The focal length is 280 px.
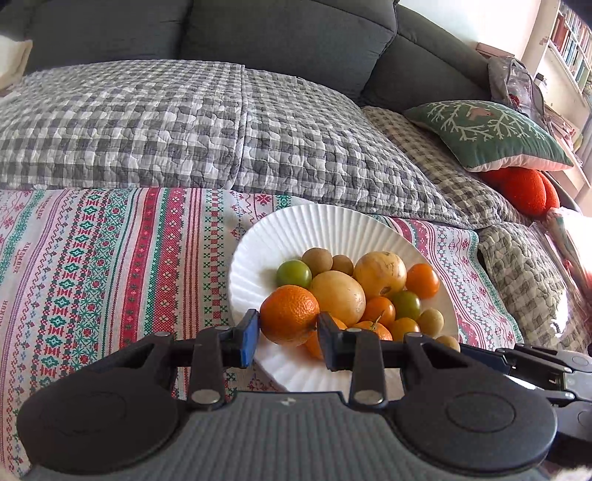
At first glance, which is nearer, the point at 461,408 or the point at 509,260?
the point at 461,408

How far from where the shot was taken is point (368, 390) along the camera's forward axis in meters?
0.064

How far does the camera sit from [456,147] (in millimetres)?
475

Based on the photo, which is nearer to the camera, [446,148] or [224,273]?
[224,273]

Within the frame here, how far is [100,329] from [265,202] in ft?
0.693

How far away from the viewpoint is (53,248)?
19.2 cm

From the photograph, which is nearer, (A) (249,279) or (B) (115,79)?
(A) (249,279)

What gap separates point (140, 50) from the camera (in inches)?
20.17

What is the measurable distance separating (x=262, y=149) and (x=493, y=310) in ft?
1.261

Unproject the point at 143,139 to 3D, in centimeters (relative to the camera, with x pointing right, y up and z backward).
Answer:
(-16.4, 12.9, -26.4)

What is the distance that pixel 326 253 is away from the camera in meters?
0.236

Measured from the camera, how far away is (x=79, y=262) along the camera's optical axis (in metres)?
0.193

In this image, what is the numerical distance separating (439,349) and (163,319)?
0.595ft

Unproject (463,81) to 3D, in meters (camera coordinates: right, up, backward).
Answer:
(0.617, 0.604, -0.680)

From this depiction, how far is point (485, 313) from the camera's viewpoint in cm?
29.3

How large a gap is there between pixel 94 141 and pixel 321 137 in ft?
0.976

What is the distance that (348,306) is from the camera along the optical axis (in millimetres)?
201

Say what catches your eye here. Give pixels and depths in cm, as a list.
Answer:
- white ribbed plate (315, 229): 26.6 cm
- round dimpled orange mandarin (289, 315): 14.3 cm
